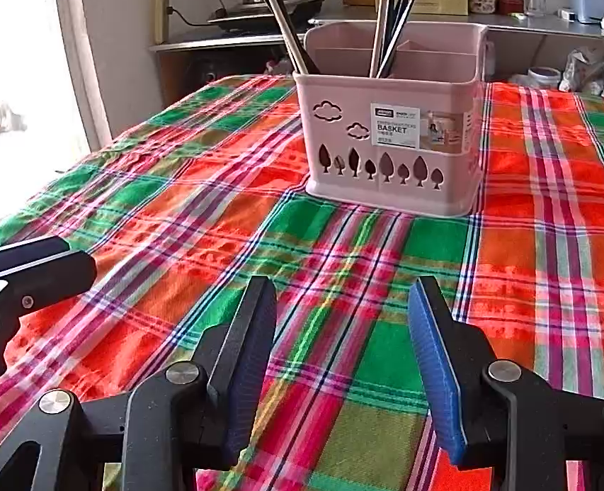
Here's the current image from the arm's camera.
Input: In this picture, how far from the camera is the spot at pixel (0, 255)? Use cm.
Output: Looks like 15.8 cm.
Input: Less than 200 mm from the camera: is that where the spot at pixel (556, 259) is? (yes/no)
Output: no
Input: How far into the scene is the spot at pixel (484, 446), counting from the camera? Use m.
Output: That's 0.067 m.
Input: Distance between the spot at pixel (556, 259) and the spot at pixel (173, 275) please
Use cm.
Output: It's about 27.5 cm.
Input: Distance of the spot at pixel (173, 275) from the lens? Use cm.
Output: 31.2 cm or so.
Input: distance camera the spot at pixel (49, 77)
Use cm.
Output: Close to 132.3 cm.
